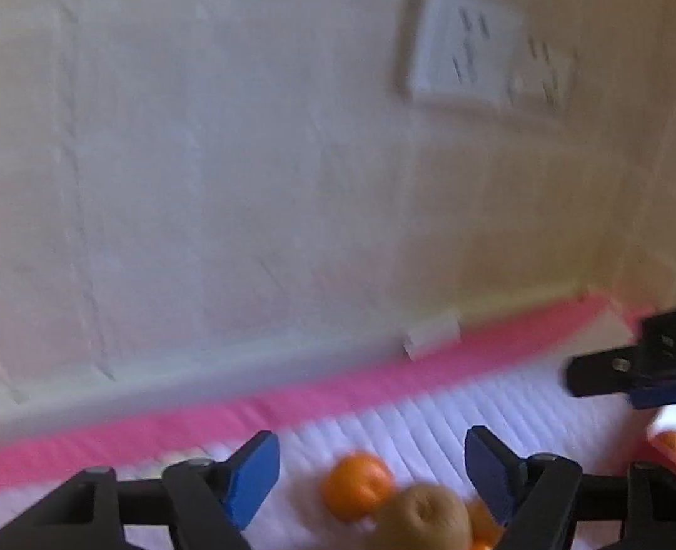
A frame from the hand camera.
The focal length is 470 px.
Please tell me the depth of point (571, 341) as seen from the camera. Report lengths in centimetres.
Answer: About 41.8 centimetres
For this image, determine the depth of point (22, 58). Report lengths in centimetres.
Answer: About 18.5 centimetres
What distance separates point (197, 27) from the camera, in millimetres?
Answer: About 223 millimetres
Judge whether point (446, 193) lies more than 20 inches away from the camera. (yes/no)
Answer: No
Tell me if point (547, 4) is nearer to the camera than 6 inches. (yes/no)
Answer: No
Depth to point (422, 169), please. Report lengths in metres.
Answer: About 0.338 metres
